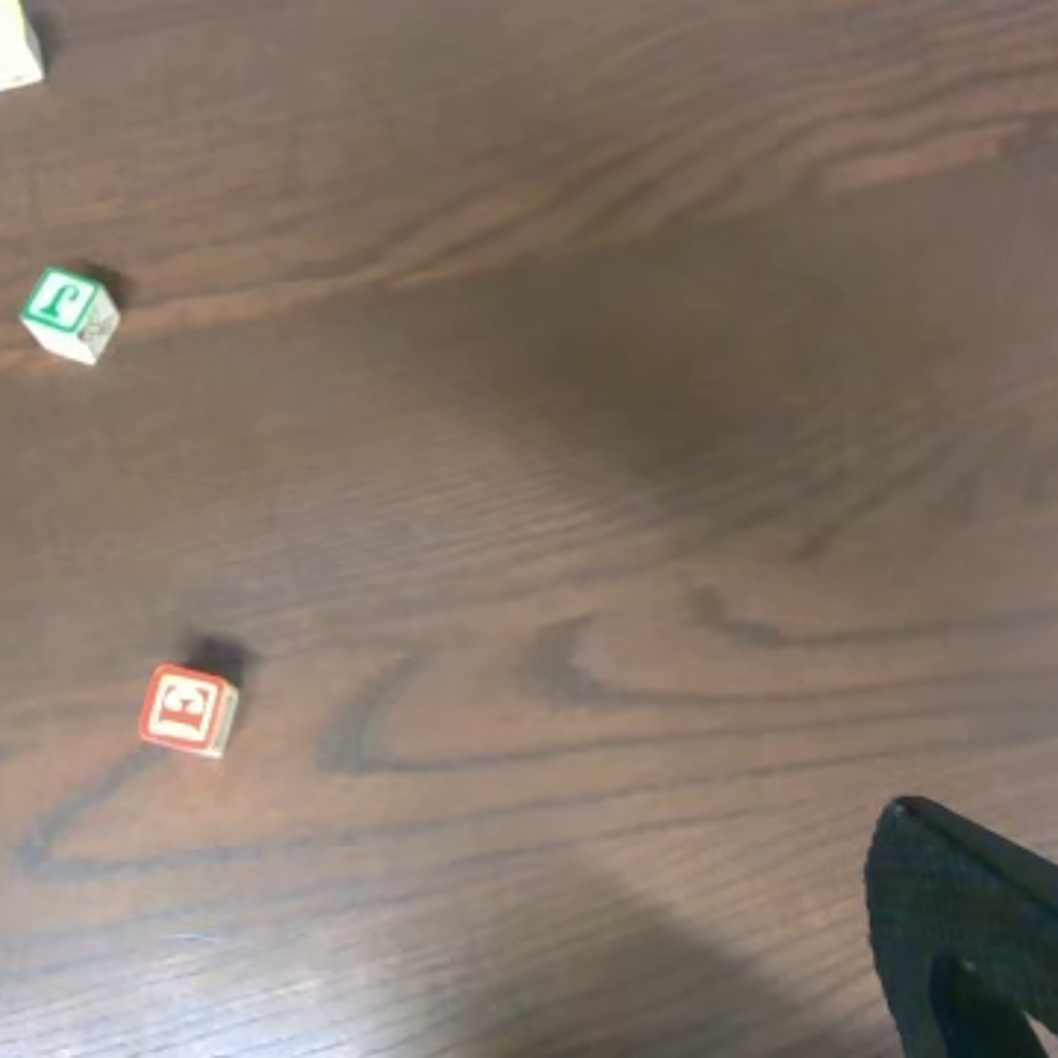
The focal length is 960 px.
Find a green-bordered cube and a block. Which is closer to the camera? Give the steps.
Green-bordered cube: pixel (72, 318), depth ≈ 44.0 cm
Block: pixel (189, 706), depth ≈ 38.8 cm
Comparison: 38.8 < 44.0
Closer to the camera: block
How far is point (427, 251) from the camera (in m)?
0.478
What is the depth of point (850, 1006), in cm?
37.5
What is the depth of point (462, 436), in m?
0.448
